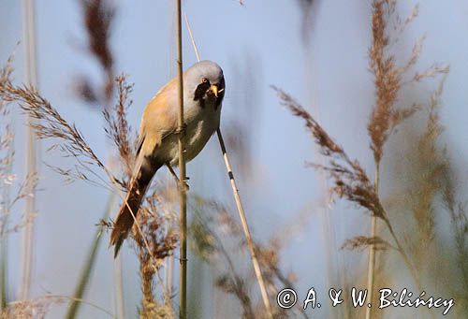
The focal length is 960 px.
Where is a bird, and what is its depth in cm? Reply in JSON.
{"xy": [168, 135], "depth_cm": 63.9}
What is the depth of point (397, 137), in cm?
44.3
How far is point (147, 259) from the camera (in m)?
0.428
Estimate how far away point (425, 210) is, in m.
0.426
